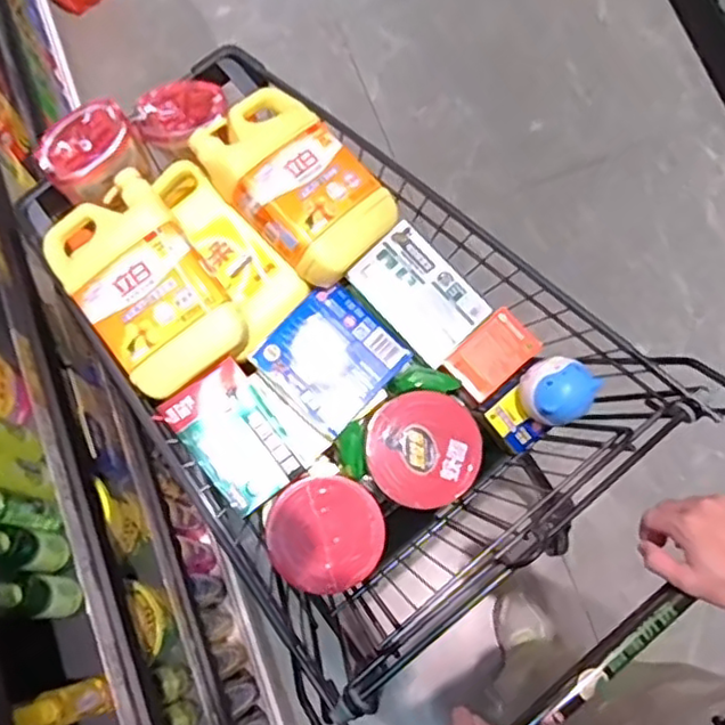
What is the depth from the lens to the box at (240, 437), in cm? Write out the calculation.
Edges: (190, 385), (277, 494)
Real size across the view ≈ 16.6 cm
Size in pixels = √((277 - 190)² + (494 - 385)²) = 139 px
Focal length ≈ 710 px
Distance = focal length · real size / size in pixels = 710 · 16.6 / 139 = 84.8 cm
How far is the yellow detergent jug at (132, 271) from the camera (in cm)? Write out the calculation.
Edges: (83, 204), (202, 375)
Real size across the view ≈ 23.5 cm
Size in pixels = √((202 - 83)² + (375 - 204)²) = 208 px
Distance = focal length · real size / size in pixels = 710 · 23.5 / 208 = 80.2 cm
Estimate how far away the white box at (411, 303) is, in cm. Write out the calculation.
Edges: (373, 247), (464, 340)
Real size across the view ≈ 15.6 cm
Size in pixels = √((464 - 373)² + (340 - 247)²) = 130 px
Distance = focal length · real size / size in pixels = 710 · 15.6 / 130 = 85.2 cm
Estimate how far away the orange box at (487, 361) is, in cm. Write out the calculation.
Edges: (462, 387), (525, 327)
Real size across the view ≈ 10.4 cm
Size in pixels = √((525 - 462)² + (387 - 327)²) = 87 px
Distance = focal length · real size / size in pixels = 710 · 10.4 / 87 = 84.9 cm
